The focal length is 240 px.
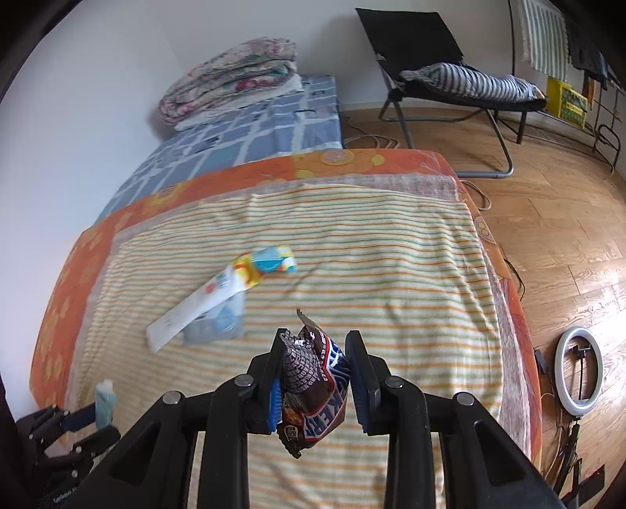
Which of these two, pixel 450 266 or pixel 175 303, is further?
pixel 175 303

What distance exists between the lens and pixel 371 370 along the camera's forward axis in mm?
81

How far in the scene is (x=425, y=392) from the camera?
0.554 feet

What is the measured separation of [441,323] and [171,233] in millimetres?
396

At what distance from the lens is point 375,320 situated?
0.212 metres

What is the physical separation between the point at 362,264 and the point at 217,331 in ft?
0.546

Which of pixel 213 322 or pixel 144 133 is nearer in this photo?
pixel 213 322

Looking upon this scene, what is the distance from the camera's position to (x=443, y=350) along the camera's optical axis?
18.4 centimetres

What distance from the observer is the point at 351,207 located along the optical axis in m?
0.299

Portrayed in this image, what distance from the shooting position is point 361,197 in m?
0.307

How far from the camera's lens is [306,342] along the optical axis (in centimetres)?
10.8

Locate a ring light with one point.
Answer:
[579,376]

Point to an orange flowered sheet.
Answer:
(78,266)

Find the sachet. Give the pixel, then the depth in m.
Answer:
(215, 325), 0.233 m

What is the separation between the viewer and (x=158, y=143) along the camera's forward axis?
1.015 metres

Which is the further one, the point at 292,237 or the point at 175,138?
the point at 175,138

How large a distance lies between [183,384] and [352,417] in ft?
0.563

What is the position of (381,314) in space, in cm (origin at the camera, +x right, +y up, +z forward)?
(6.1, -3.8, 21.4)

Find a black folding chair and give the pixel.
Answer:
[414, 40]

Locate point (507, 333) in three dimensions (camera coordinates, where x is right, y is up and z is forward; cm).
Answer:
(19.3, -6.1, 17.9)

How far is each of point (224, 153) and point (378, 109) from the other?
1262mm

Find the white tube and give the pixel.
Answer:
(204, 305)
